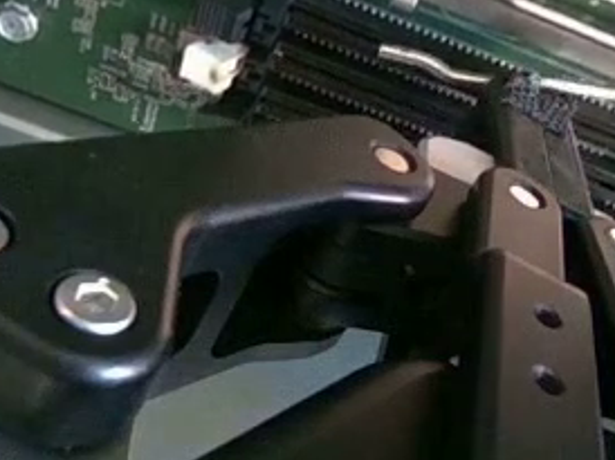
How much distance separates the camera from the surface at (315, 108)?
171 millimeters
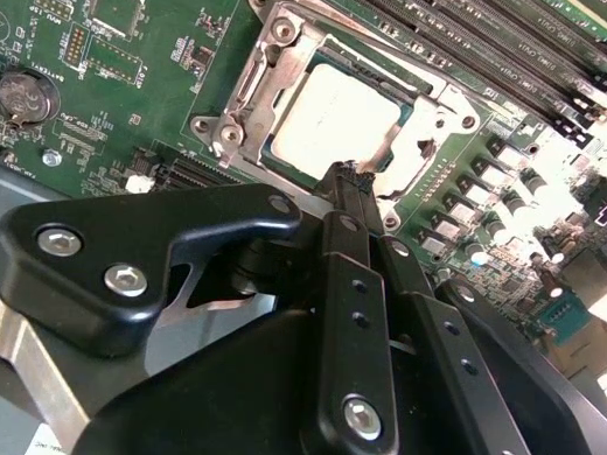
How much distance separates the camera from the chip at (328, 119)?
180 millimeters
